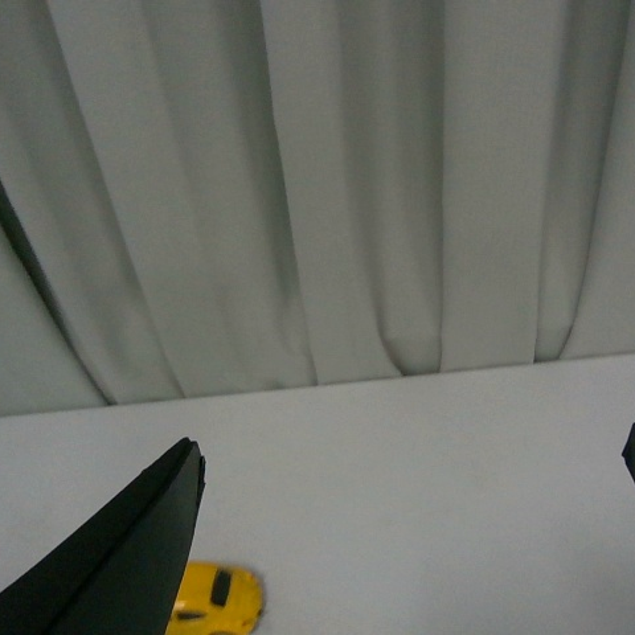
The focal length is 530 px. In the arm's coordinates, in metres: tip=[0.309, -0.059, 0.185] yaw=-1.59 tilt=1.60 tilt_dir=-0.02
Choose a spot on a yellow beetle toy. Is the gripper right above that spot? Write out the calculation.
Yellow beetle toy: at (217, 599)
Where the gripper would land: below the image
Offset right in the image ~ -0.121 m
Offset up in the image ~ 0.134 m
Image right, in the arm's axes = (cos(yaw), sin(yaw)) = (cos(-1.59), sin(-1.59)) = (-0.019, -1.000)
Image up, in the arm's axes = (-sin(yaw), cos(yaw)) = (1.000, -0.019)
Move = offset right * image right + offset up * image up = -0.121 * (-0.019, -1.000) + 0.134 * (1.000, -0.019) = (0.136, 0.118) m
Goal = tip + move = (0.309, -0.059) + (0.136, 0.118) = (0.445, 0.059) m
Distance to move = sqrt(0.136**2 + 0.118**2) = 0.180 m
Lined up (within 0.02 m)? 0.180 >= 0.02, so no
